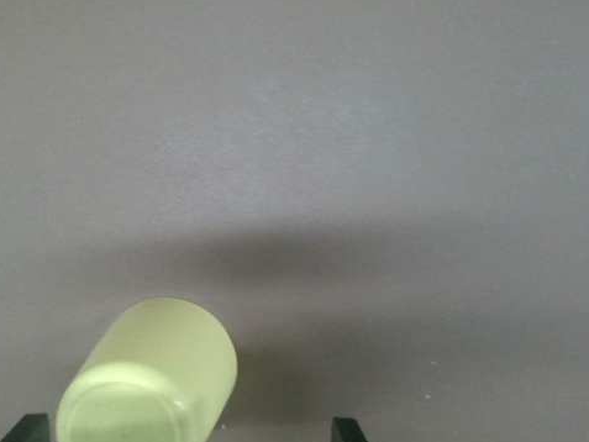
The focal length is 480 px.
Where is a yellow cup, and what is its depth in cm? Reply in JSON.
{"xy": [147, 414], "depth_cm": 17.7}
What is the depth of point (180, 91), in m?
0.246
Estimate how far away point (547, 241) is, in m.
0.239
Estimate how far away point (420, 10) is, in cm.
23.2
